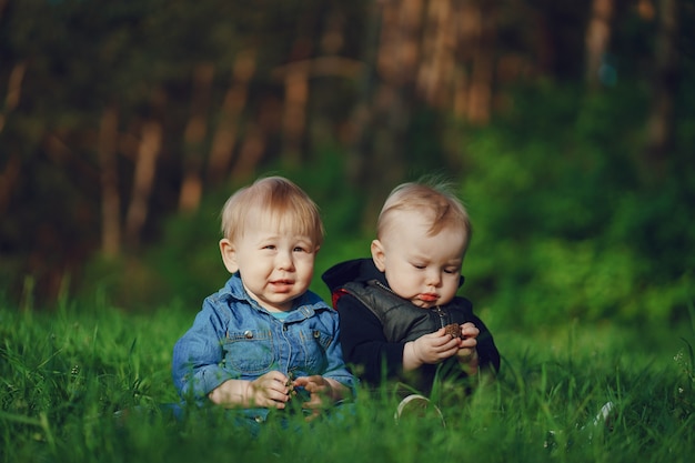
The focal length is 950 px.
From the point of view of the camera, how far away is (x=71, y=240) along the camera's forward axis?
33281 millimetres

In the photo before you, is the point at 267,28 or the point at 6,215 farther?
the point at 267,28

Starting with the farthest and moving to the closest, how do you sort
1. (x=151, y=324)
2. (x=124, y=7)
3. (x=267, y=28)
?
1. (x=267, y=28)
2. (x=124, y=7)
3. (x=151, y=324)

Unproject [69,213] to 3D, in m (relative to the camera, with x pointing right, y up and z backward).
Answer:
(-9.30, 0.59, -31.77)

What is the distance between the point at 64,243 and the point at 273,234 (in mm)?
30910

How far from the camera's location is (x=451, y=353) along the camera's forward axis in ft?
11.5

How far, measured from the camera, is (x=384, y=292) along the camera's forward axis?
12.7 feet

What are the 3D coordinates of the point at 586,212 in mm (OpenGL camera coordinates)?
(3320, 262, -13180)

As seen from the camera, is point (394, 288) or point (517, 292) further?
point (517, 292)

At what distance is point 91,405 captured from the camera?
127 inches

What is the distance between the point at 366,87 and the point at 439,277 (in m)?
16.7

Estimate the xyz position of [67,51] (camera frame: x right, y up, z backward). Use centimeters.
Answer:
(-620, 398, -2102)

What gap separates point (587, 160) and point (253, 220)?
1149 cm

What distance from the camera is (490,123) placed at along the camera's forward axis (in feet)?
55.6

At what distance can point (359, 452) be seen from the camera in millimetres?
2771

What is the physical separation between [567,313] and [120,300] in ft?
40.2

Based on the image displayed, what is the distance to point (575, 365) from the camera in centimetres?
454

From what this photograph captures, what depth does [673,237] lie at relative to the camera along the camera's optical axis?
12.3 m

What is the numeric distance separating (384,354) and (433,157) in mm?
15998

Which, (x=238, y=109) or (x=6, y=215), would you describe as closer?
(x=6, y=215)

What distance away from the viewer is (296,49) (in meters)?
34.1

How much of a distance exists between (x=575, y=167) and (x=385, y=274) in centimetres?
1058

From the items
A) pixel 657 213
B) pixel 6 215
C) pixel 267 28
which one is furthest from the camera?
pixel 267 28
